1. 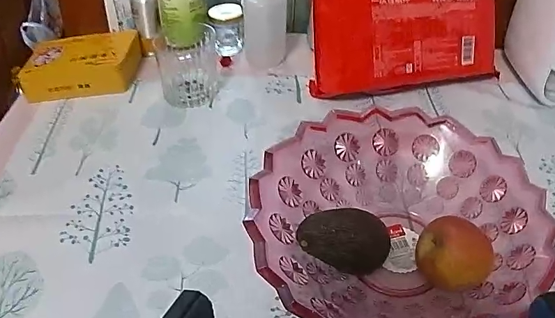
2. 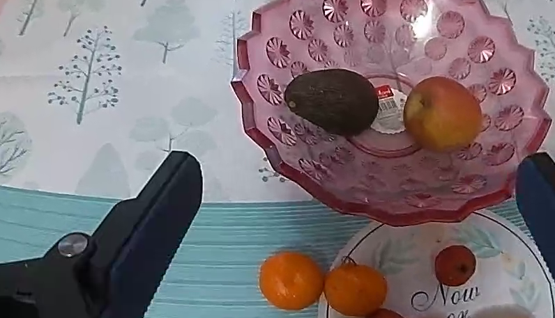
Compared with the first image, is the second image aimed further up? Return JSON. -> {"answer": "no"}
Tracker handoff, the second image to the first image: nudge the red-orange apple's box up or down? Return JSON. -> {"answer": "down"}
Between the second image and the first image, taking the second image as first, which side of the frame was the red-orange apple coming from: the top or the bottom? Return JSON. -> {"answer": "the top"}
